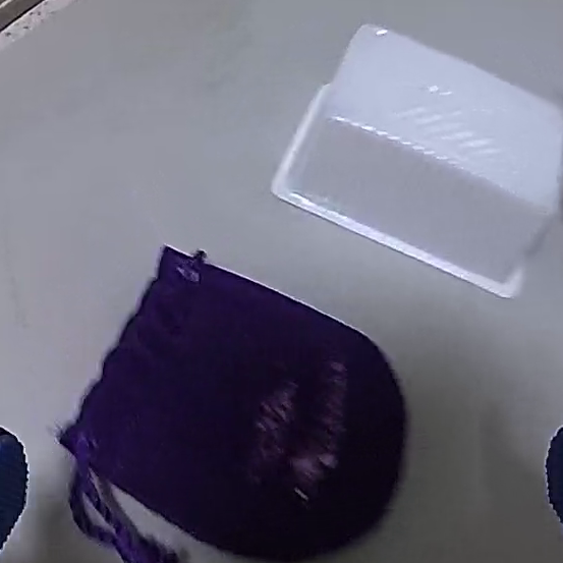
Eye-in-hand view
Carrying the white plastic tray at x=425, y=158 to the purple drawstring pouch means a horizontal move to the left in the frame.
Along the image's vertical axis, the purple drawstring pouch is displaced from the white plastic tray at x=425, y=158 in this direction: down.
